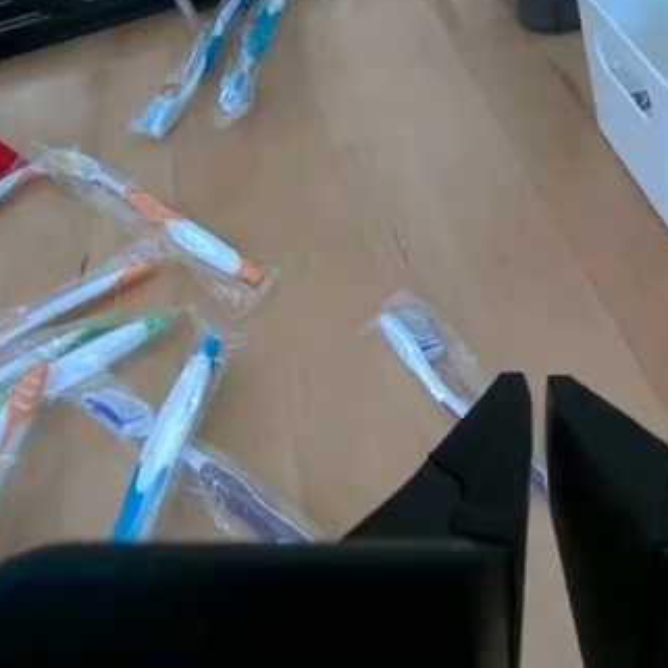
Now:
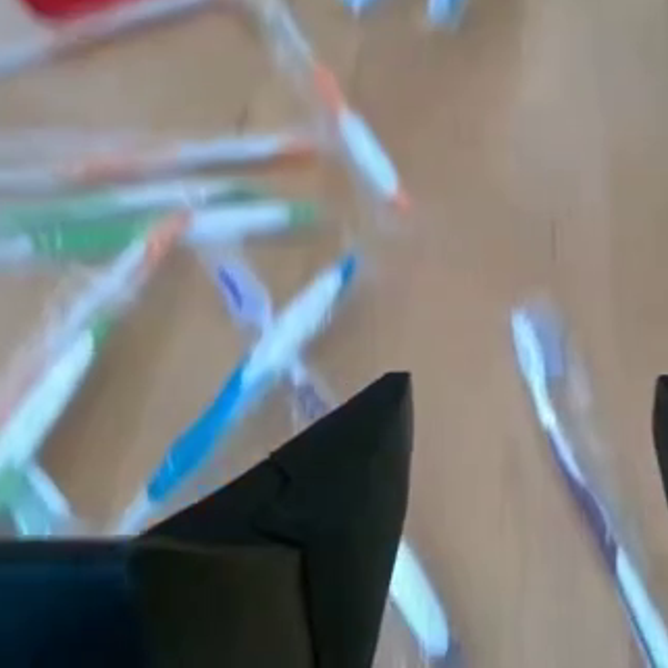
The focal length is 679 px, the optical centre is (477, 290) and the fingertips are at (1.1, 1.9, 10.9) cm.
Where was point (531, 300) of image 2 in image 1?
[391, 300]
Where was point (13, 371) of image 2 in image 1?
out of view
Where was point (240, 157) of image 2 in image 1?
[85, 299]
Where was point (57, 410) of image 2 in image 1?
out of view
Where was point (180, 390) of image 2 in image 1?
[85, 526]
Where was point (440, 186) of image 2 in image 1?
[282, 244]
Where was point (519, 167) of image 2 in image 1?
[347, 197]
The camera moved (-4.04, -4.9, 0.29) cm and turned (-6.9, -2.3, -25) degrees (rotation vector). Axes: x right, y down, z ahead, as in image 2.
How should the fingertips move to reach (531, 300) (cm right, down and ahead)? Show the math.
In image 1: (391, 300)
Lens distortion: small
Without the rotation = (391, 300) rotated by (6.9, 2.3, 25) degrees = (439, 189)
Shift in y = 189 - 300 = -111 px
Pixels from centre = 189 - 290 = -101 px
Depth = (focal length * move down - pixels from centre * move ahead) / shift = (679 * (-4.9) - (-101) * 0.29) / (-111) = (-3327.1 - (-29.29)) / (-111) = -3297.81 / (-111) = 29.7 cm
Right of the camera = (x - centre x) * depth / focal length = (531 - 477) * 29.7 / 679 = 2.4 cm
Down from the camera = (y - centre y) * depth / focal length = (300 - 290) * 29.7 / 679 = 0.4 cm
From the fingertips = (right, down, depth) - fingertips = (2.4, 0.4, 29.7) - (1.1, 1.9, 10.9) = (1.3, -1.5, 18.8) cm
Between the fingers? no
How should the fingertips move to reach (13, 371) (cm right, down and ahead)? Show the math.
In image 1: out of view, so can't triangulate
Depth ~ 24.4 cm
Right of the camera ~ -16.9 cm
Down from the camera ~ 2.9 cm
From the fingertips = (right, down, depth) - fingertips = (-16.9, 2.9, 24.4) - (1.1, 1.9, 10.9) = (-18.0, 1.0, 13.5) cm
Between the fingers? no
